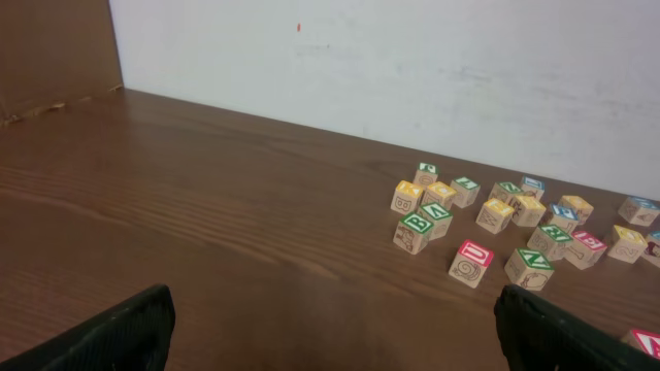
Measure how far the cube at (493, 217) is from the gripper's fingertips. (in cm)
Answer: About 37.6cm straight-line.
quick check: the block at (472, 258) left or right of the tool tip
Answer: I'm going with right.
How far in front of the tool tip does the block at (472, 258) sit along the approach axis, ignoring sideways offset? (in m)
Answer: Roughly 0.193m.
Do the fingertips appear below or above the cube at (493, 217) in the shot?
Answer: In the shot, the fingertips are below the cube at (493, 217).
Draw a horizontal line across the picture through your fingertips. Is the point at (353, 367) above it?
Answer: No.
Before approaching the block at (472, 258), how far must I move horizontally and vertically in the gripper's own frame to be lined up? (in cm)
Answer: It's 13.8cm right and 13.6cm down.
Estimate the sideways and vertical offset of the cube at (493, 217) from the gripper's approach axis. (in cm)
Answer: Go 19.9cm right and 14.5cm down.
